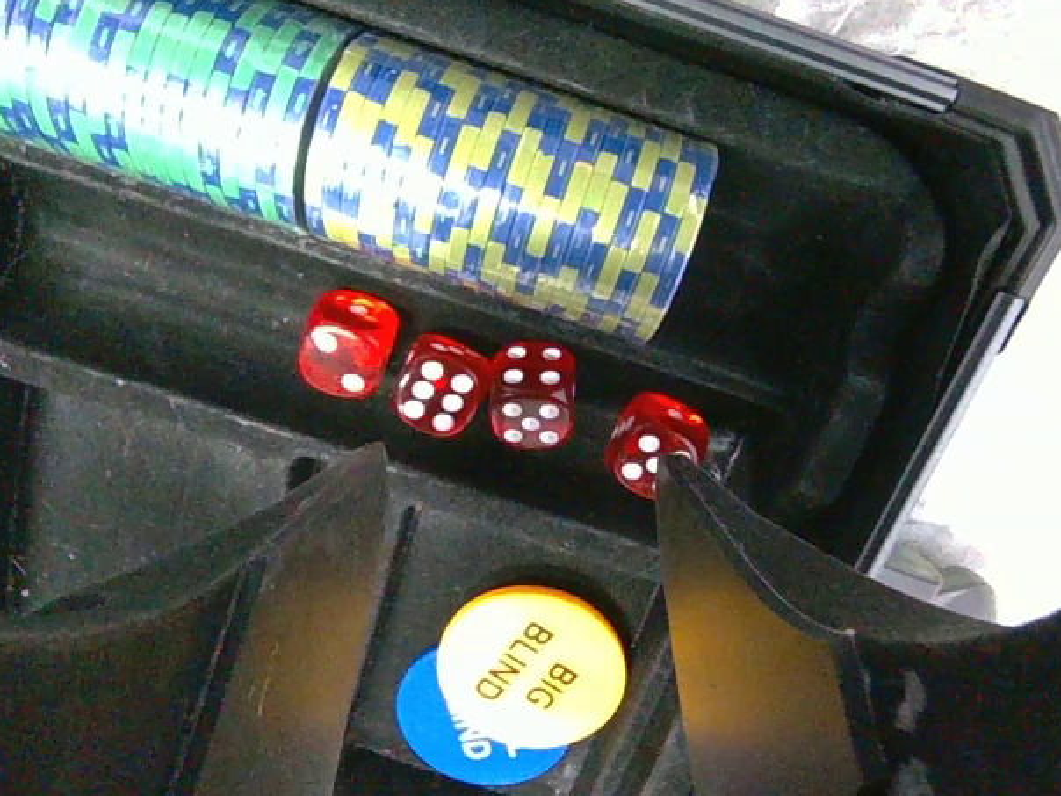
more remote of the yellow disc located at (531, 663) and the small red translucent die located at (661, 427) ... The yellow disc
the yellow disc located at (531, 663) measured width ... 4.8 cm
